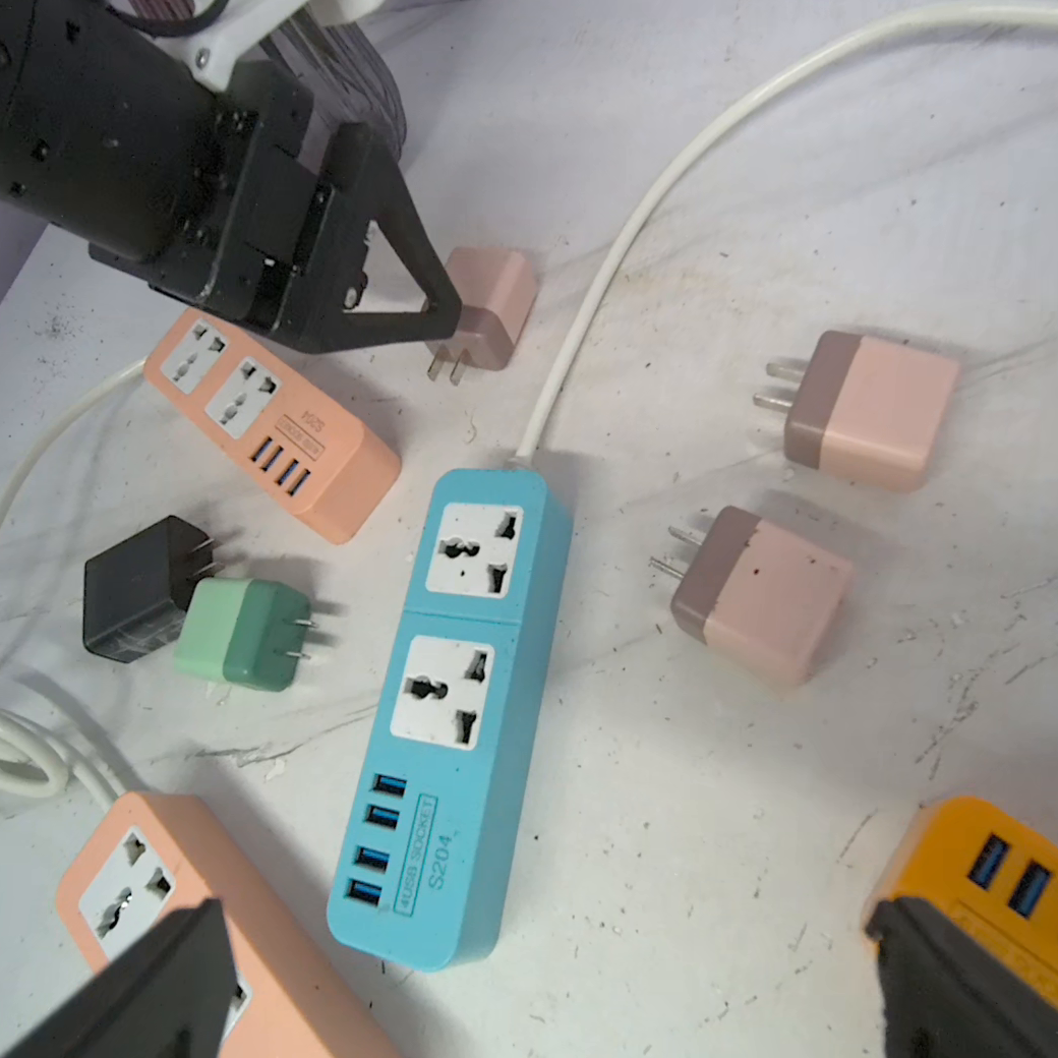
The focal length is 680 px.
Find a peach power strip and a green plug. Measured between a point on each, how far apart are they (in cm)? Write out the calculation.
Peach power strip: at (274, 429), depth ≈ 31.4 cm
Green plug: at (245, 637), depth ≈ 28.1 cm
Difference in the image plane ≈ 8.5 cm
Depth difference = 31.4 - 28.1 = 3.3 cm
Straight-line distance = √(difference in the image plane² + depth difference²) = √(8.5² + 3.3²) = 9.1 cm
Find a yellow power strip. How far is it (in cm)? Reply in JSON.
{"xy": [1056, 927], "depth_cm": 16.3}
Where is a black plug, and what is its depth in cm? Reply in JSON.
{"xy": [130, 586], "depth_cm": 31.4}
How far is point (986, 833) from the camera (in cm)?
17.4
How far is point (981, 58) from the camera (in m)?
0.29
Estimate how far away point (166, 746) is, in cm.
30.9
